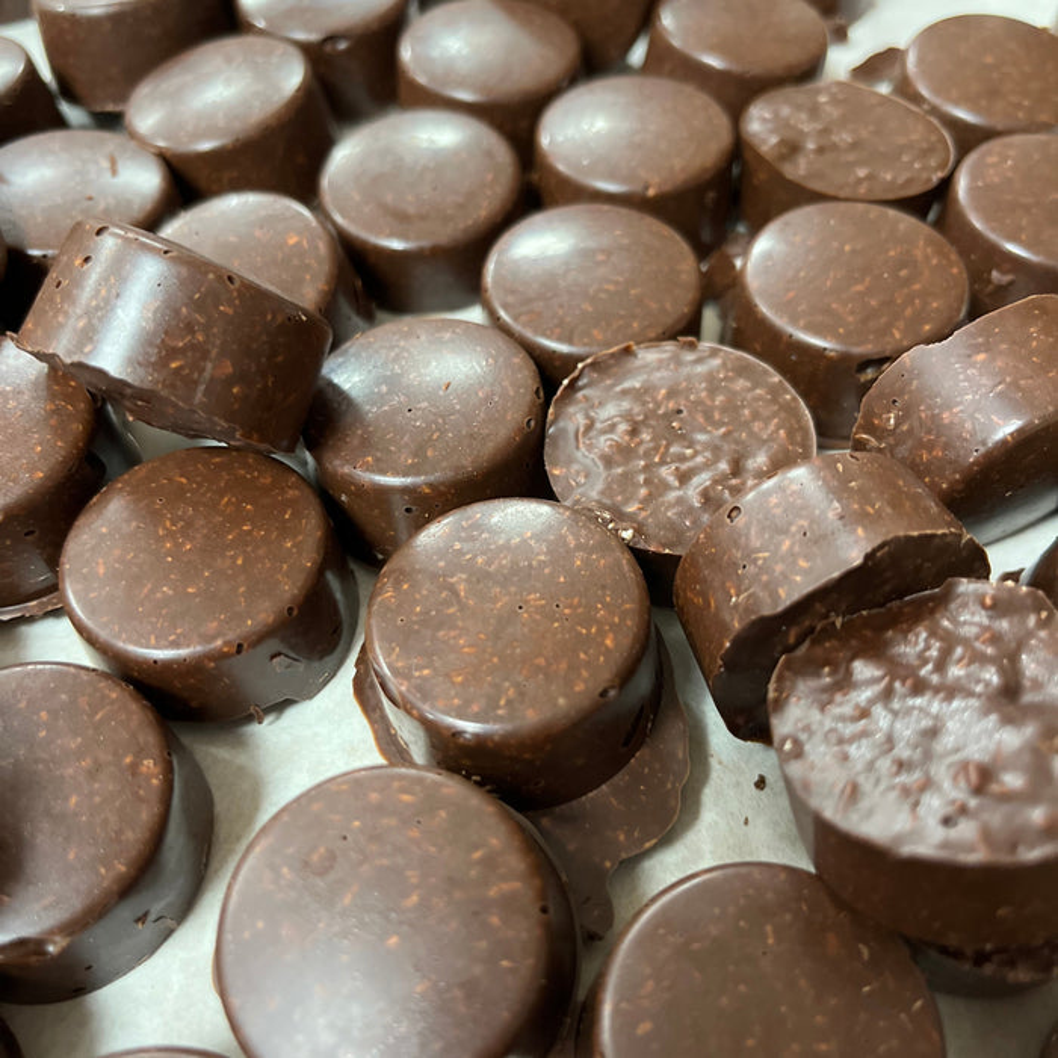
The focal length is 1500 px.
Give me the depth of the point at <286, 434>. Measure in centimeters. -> Roughly 15.8 centimeters.
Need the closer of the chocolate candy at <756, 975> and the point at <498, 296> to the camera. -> The chocolate candy at <756, 975>.
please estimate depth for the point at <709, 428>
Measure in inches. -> Roughly 6.4 inches.
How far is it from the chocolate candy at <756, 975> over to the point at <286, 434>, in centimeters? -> Roughly 7.2 centimeters.
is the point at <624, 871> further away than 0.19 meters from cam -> No.
